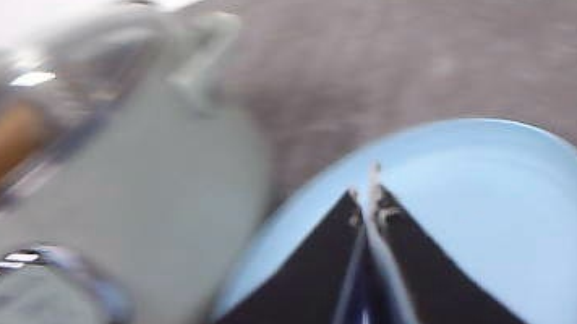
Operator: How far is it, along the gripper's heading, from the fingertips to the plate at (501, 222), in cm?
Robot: about 18.7 cm
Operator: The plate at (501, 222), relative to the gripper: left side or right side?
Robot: right
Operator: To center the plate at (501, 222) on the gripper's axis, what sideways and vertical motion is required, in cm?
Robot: 6.5 cm to the right and 12.7 cm down
